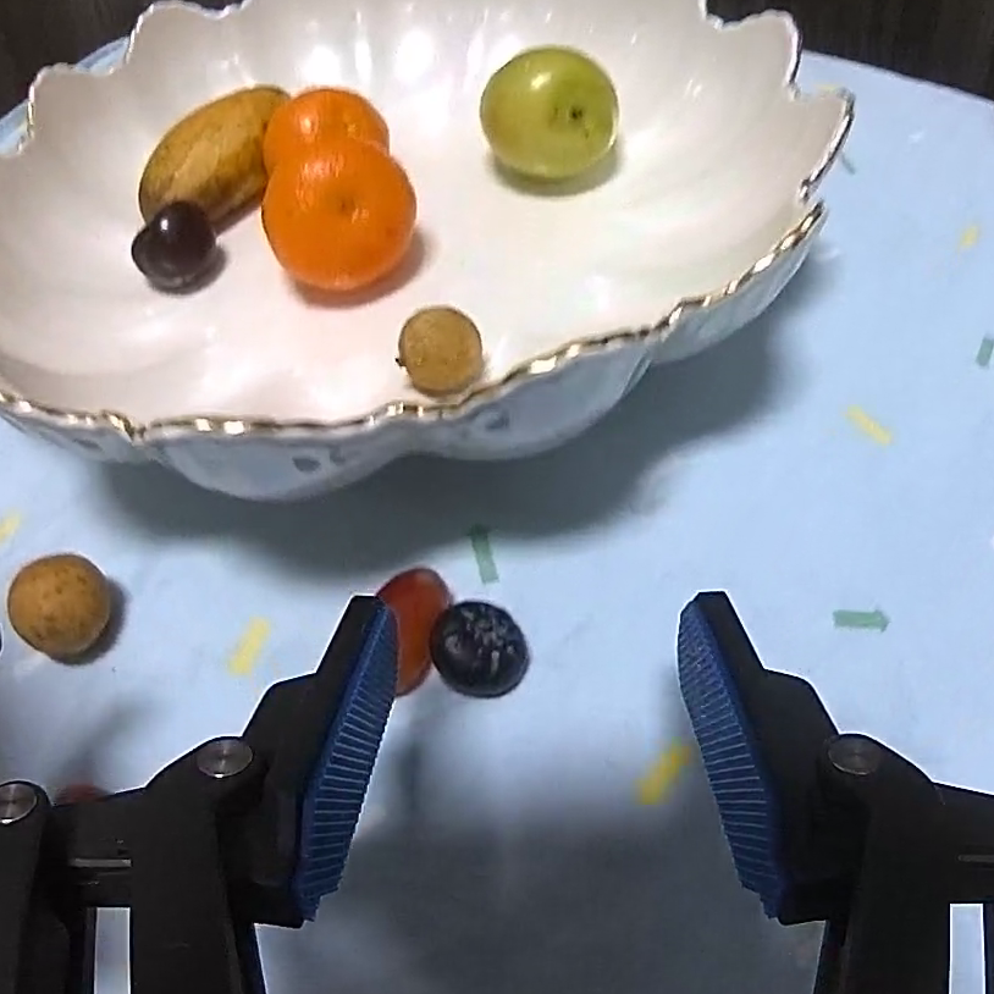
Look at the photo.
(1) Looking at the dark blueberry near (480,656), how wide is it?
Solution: about 0.8 inches
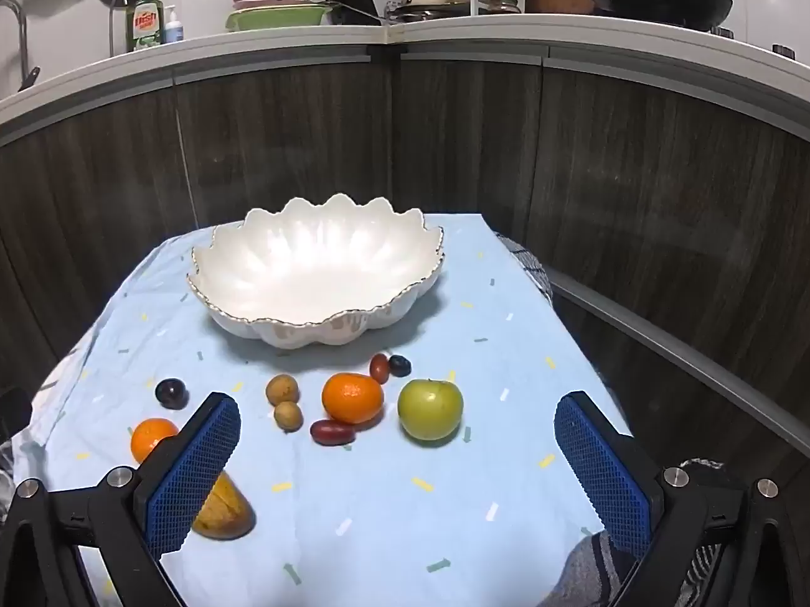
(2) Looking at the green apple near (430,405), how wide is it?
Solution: about 1.8 inches
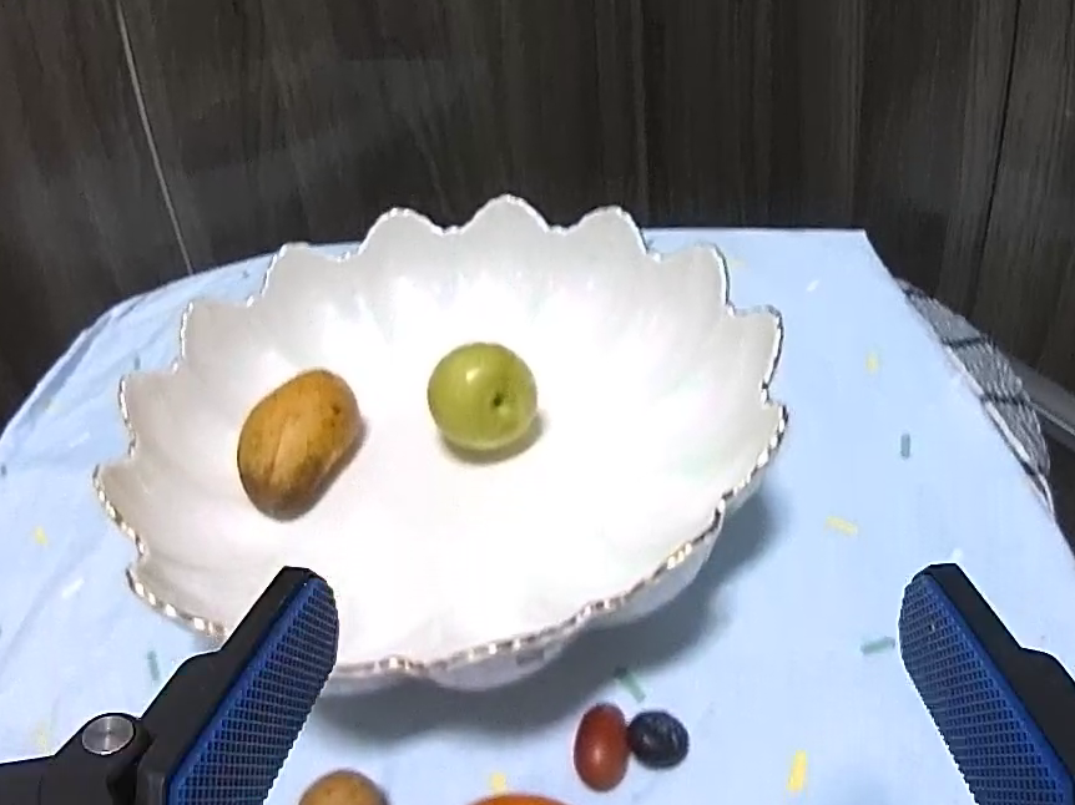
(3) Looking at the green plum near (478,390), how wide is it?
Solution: about 1.9 inches
